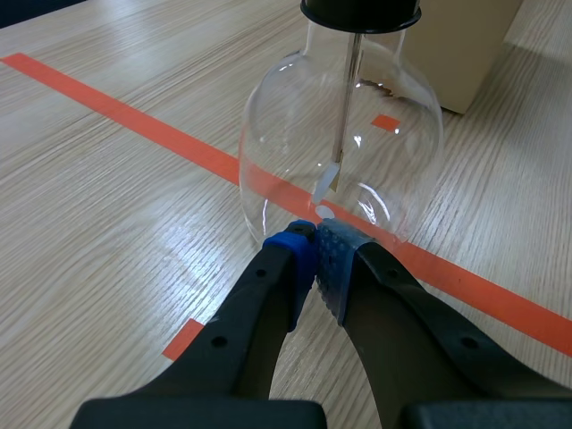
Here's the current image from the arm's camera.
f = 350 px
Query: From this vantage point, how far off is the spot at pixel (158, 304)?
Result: 0.170 m.
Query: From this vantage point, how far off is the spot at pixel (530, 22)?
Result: 0.410 m.
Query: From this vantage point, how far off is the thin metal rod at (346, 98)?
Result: 0.121 m.
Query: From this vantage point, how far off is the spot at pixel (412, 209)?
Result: 0.216 m.
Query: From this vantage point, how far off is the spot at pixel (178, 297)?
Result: 0.173 m.
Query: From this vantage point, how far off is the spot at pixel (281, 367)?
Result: 0.152 m.
